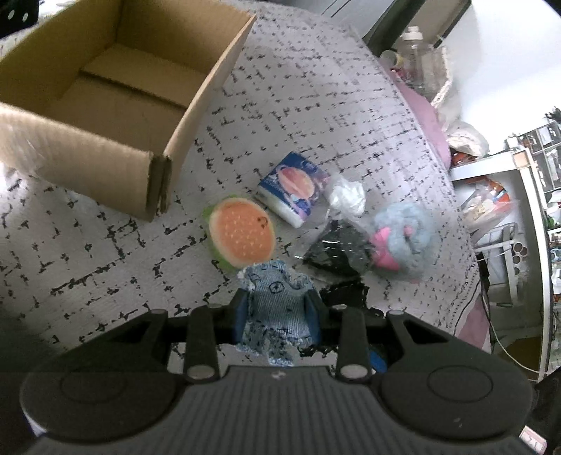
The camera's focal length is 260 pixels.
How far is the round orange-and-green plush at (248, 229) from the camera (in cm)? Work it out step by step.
Physical size ~ 5.1 cm
Edge pixels: (210, 239), (273, 223)
Size in pixels = sqrt((273 - 210)**2 + (239 - 223)**2) = 65 px
Distance = focal length * physical size / size in pixels = 260 * 5.1 / 65 = 20.4 cm
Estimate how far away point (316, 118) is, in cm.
31.9
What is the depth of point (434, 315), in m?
0.34
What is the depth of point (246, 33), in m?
0.18
